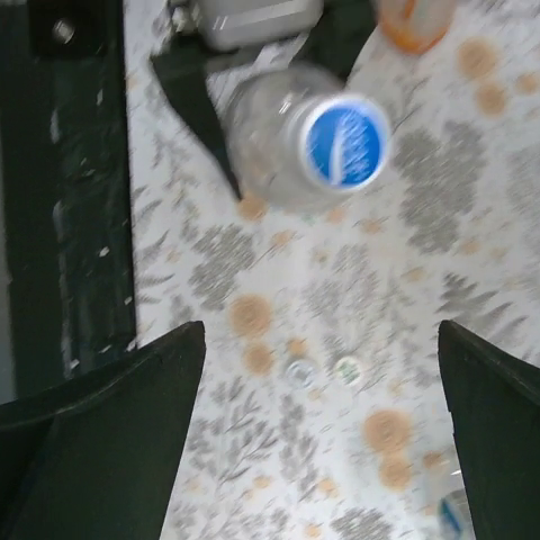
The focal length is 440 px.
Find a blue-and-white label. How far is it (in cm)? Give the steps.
Location: (344, 140)
Opposite edges: (323, 112), (368, 178)
Size in pixels = √((368 - 323)² + (178 - 112)²) = 80 px
True size ≈ 2.4 cm
Depth = focal length · true size / size in pixels = 440 · 2.4 / 80 = 13.2 cm
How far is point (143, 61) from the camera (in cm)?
42.1
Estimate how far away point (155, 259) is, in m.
0.42
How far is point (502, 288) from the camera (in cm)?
42.2
